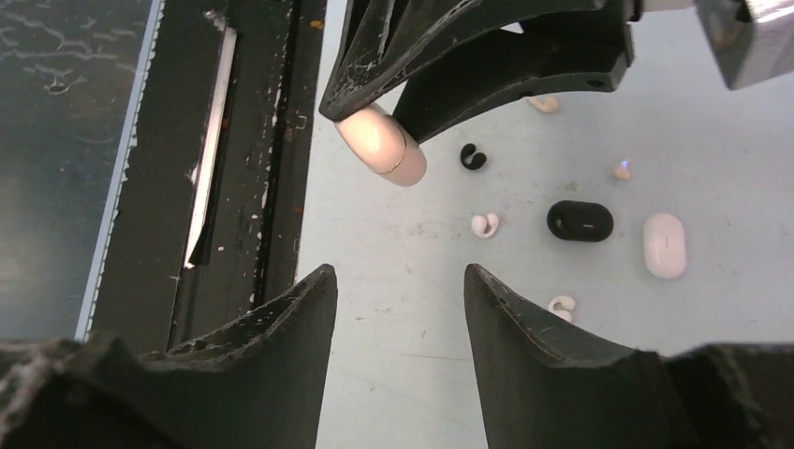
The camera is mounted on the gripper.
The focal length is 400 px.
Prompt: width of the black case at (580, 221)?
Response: About 3.8 centimetres

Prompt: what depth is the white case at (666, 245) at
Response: About 39.0 centimetres

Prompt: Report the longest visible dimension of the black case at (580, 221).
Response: About 6.6 centimetres

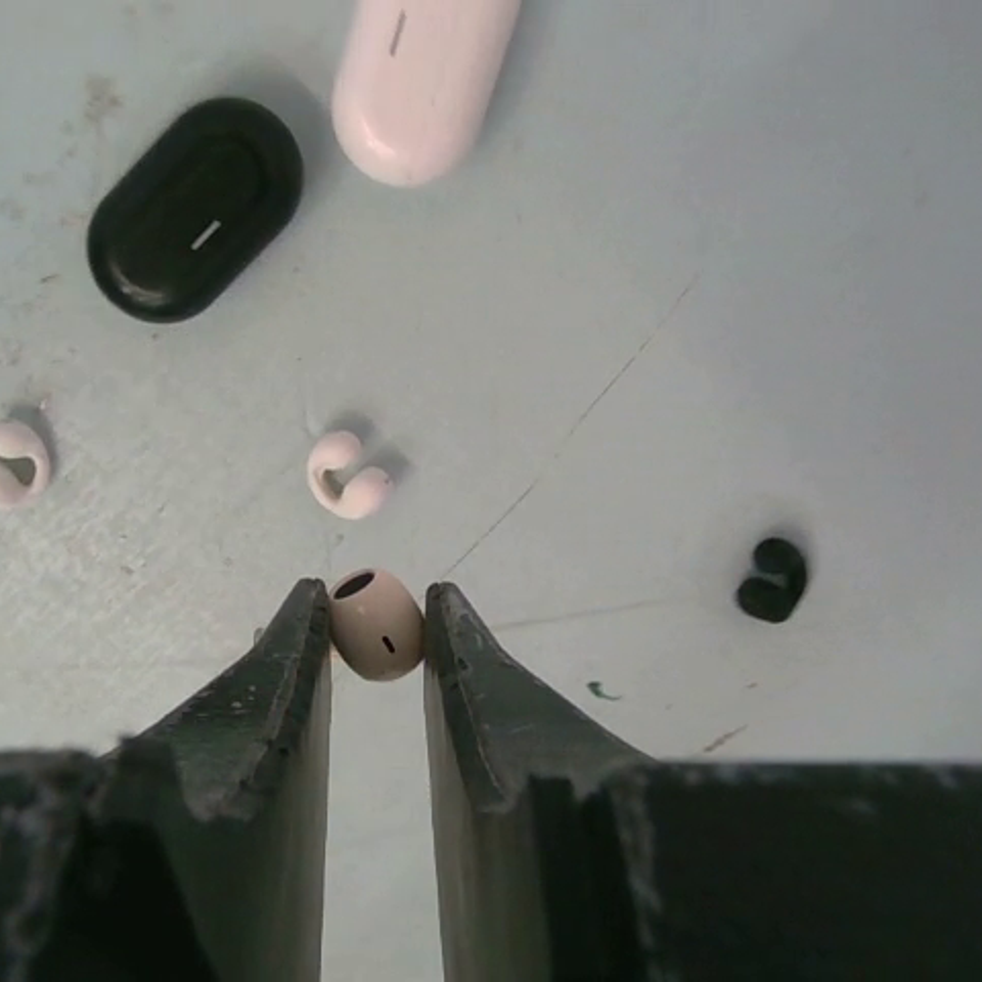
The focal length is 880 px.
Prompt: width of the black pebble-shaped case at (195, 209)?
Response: About 3.8 centimetres

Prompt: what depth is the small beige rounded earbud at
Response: About 14.0 centimetres

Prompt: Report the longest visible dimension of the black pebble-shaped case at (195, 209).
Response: About 6.6 centimetres

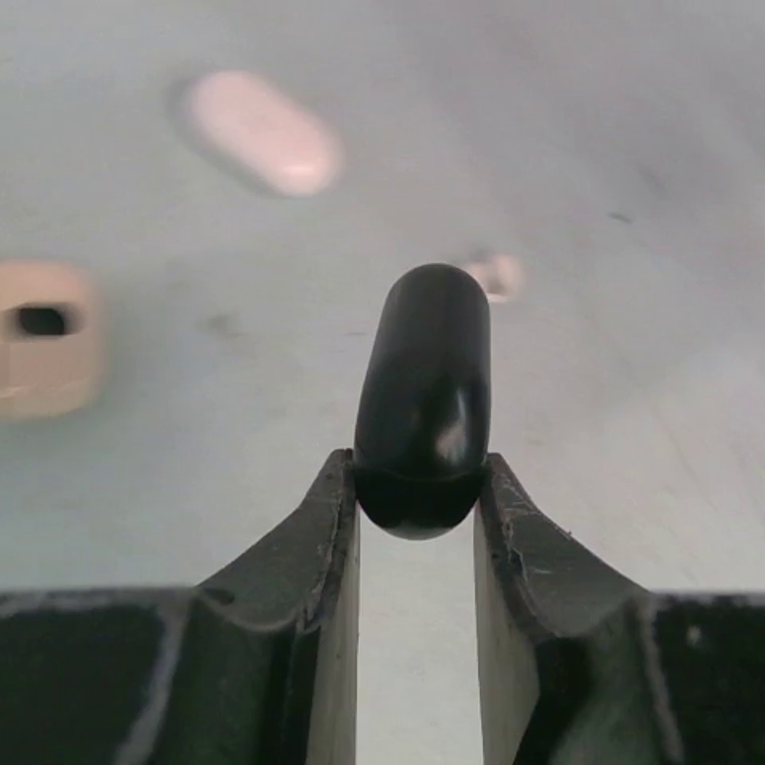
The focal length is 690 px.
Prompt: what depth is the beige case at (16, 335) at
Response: About 21.0 centimetres

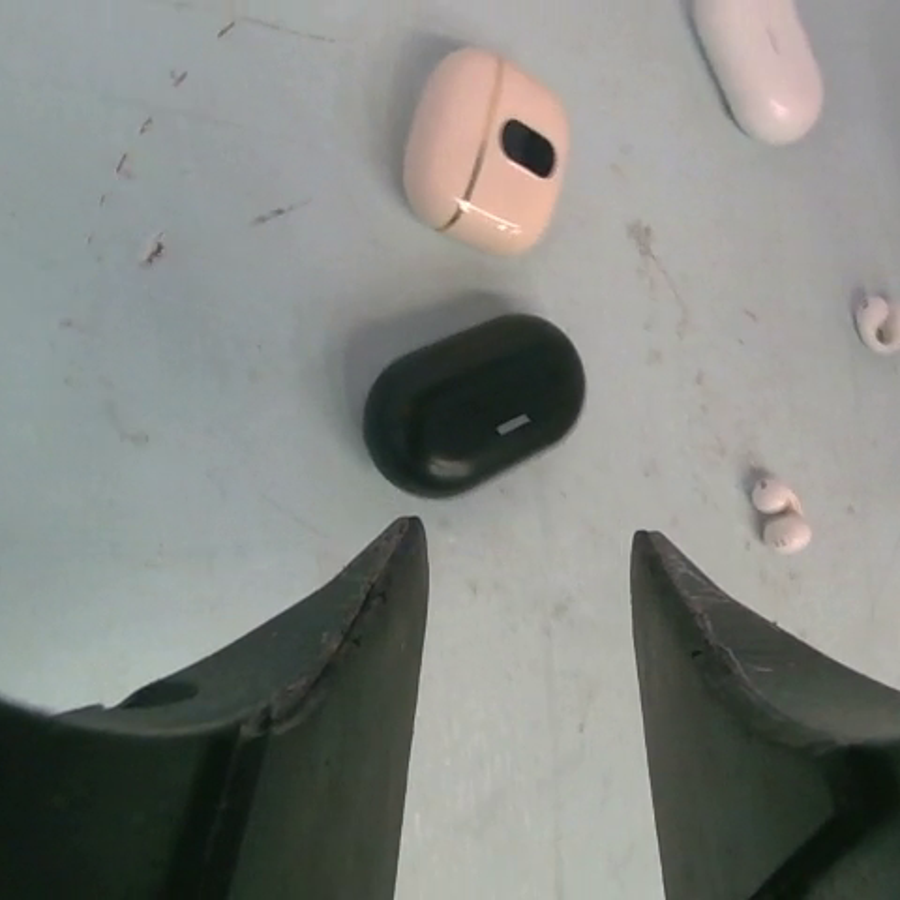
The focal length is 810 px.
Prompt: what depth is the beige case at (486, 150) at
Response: About 21.3 centimetres

